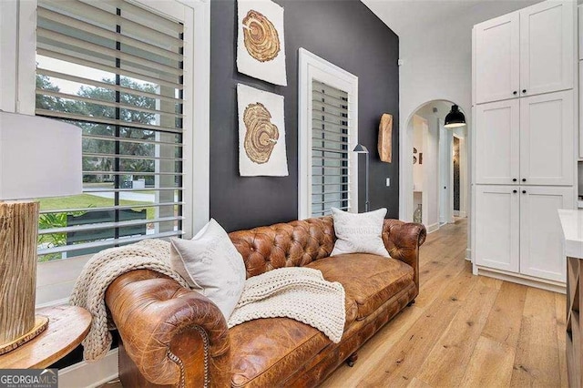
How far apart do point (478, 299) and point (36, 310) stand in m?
3.29

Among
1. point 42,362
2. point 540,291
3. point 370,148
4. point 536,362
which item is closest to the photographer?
point 42,362

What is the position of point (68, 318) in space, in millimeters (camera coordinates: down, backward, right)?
(458, -1063, -820)

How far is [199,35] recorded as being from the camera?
6.69 ft

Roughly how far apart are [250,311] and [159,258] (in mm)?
528

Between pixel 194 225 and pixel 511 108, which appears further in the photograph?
pixel 511 108

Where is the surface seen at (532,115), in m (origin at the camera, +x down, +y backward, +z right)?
(-0.81, -2.96, 2.47)

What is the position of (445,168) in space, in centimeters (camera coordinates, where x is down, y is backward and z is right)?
(-67, -740, 396)

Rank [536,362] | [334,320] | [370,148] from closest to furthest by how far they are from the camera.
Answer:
[334,320] → [536,362] → [370,148]

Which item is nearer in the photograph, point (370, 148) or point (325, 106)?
point (325, 106)

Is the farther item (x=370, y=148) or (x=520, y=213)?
(x=370, y=148)

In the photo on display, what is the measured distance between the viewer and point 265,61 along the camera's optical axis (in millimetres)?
2467

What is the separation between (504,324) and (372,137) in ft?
8.50

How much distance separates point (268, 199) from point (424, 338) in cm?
160

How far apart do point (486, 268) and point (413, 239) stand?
1.55 metres

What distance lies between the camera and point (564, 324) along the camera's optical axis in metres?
2.26

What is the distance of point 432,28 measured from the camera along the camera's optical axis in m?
4.23

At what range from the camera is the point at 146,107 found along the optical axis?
1806mm

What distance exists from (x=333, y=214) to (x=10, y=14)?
96.1 inches

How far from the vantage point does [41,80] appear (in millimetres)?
1439

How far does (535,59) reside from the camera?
2.96m

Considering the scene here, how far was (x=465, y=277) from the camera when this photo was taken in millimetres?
3352

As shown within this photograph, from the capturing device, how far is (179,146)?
193cm
